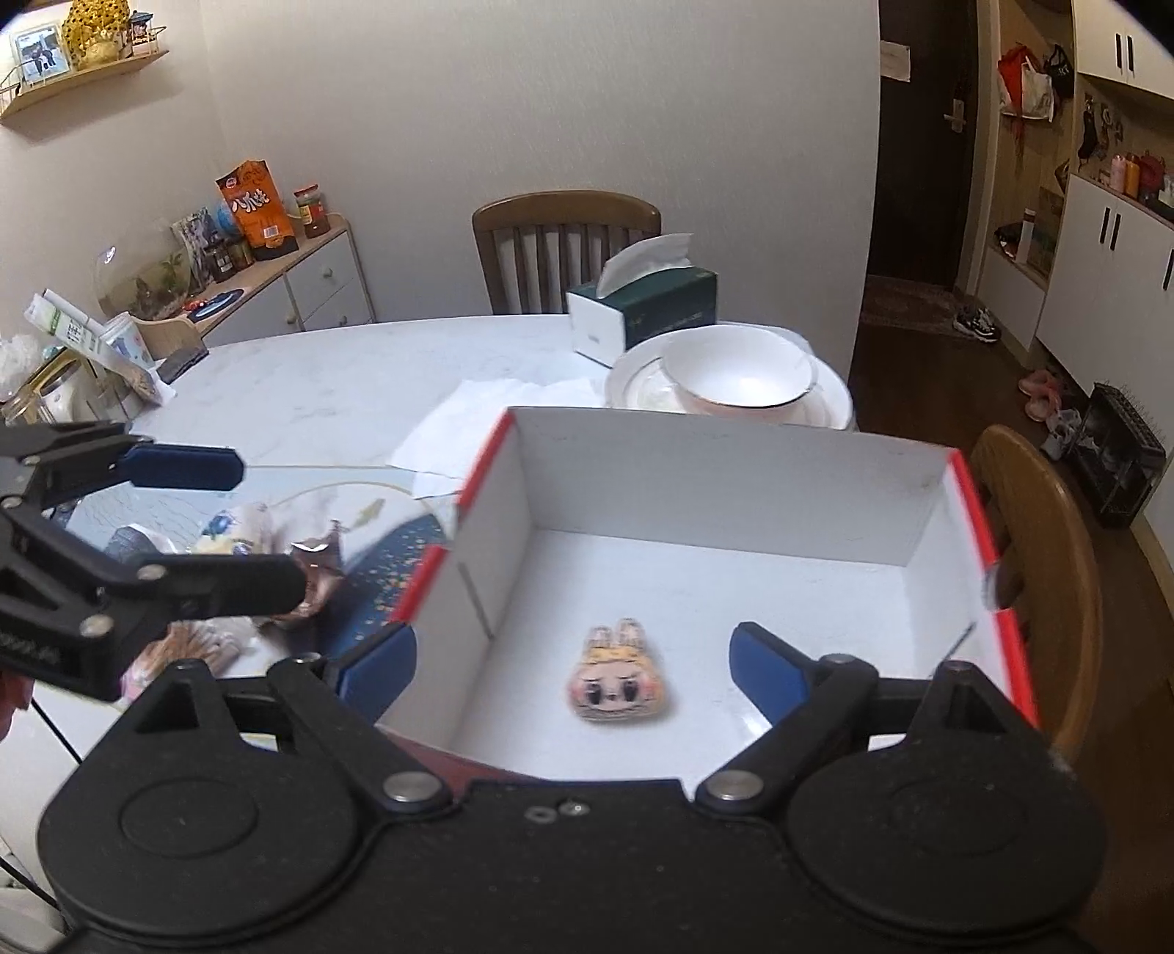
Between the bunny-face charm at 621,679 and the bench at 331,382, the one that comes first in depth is the bunny-face charm.
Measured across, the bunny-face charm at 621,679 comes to 5.0 cm.
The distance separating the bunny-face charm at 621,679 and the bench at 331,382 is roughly 51.9 cm.
